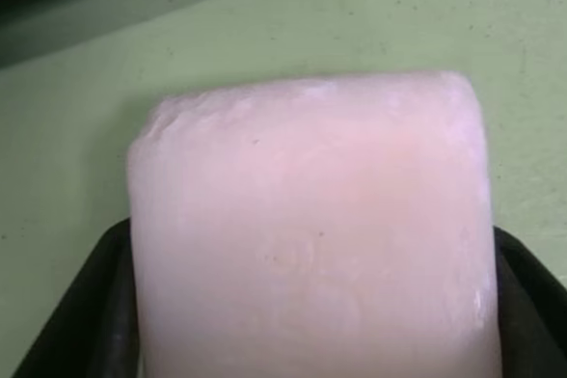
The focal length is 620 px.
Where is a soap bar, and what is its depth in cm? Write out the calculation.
Position in the image: (313, 242)
Opposite edges: (142, 347), (495, 317)
Size in the image = sqrt((495 - 142)^2 + (347 - 317)^2) = 354 px
Physical size: about 5.6 cm
Distance from the camera = focal length * physical size / size in the image = 620 * 5.6 / 354 = 9.8 cm
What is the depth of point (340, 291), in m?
0.093
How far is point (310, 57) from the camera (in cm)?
12.0
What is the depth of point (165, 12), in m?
0.119
